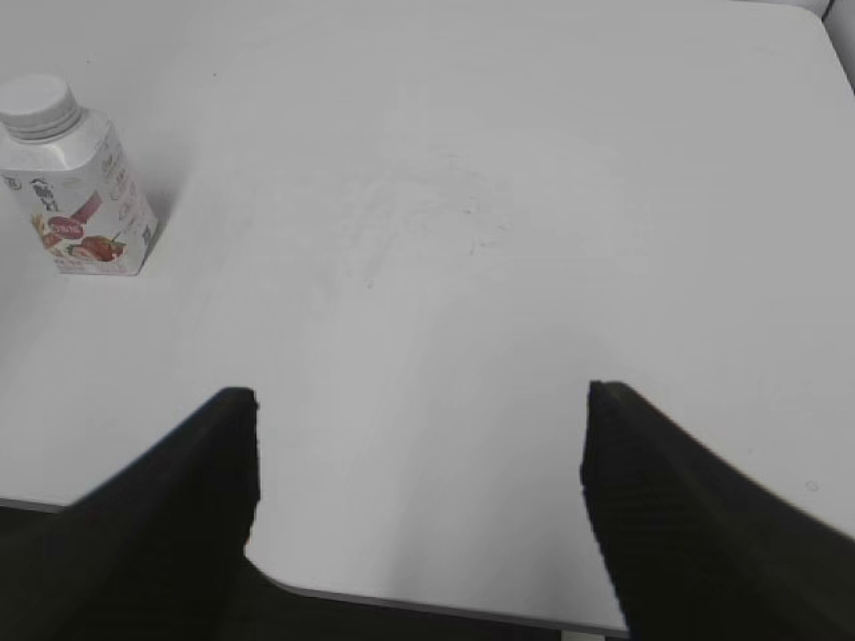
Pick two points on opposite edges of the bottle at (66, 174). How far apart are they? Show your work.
Actual span ~ 12.8 cm
Opposite edges: (22, 77), (113, 274)
Span in the image = sqrt((113 - 22)**2 + (274 - 77)**2) = 217 px
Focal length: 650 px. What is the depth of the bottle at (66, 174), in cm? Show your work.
Depth = focal length * actual span / span in the image = 650 * 12.8 / 217 = 38.3 cm
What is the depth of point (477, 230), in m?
0.471
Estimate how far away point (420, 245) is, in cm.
46.1
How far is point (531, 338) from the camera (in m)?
0.414
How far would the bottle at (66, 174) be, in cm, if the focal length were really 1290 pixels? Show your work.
Depth = focal length * actual span / span in the image = 1290 * 12.8 / 217 = 76.1 cm
